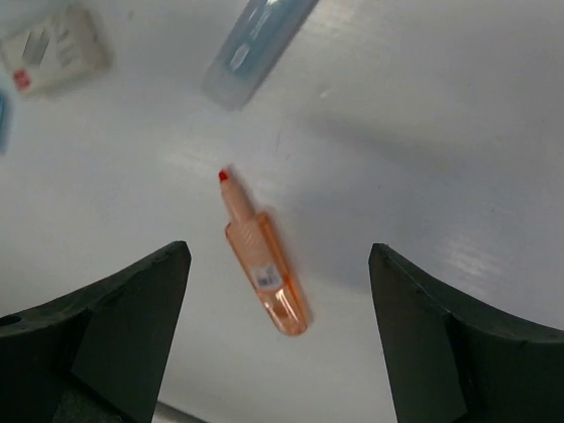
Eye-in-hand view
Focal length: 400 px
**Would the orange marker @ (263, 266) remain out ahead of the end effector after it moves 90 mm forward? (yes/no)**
No

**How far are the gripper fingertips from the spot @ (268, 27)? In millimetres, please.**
107 mm

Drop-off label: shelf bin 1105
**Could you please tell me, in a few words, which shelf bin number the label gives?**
Shelf bin 1105

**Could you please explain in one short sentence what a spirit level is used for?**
It is used to check whether a surface is level or upright.

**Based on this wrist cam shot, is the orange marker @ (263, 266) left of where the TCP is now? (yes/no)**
Yes

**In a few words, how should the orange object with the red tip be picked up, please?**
Gently, across its wider body

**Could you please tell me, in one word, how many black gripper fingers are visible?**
Two

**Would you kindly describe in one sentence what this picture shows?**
A slim orange object with a red tip lies on a pale surface between two dark gripper fingers, with a few other items partly in view near the top and left edges.

